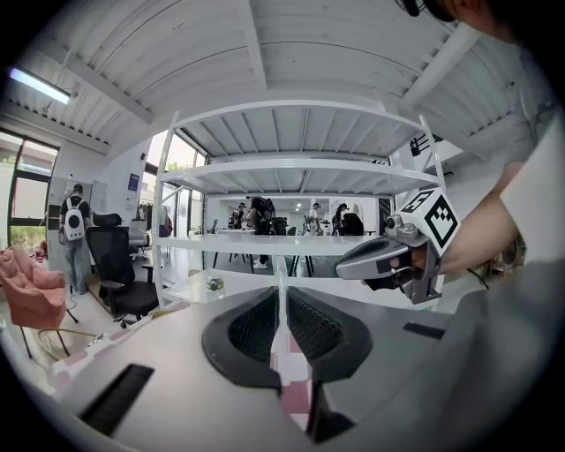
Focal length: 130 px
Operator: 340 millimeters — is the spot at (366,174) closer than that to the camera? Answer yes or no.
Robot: No.
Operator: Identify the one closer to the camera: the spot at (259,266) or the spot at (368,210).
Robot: The spot at (259,266).
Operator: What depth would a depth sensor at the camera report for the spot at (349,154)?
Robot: 1166 millimeters.
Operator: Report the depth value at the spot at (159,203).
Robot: 688 millimeters.
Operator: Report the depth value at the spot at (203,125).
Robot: 774 millimeters.
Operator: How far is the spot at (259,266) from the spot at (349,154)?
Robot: 2239 millimeters.
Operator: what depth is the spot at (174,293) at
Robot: 676 millimeters.
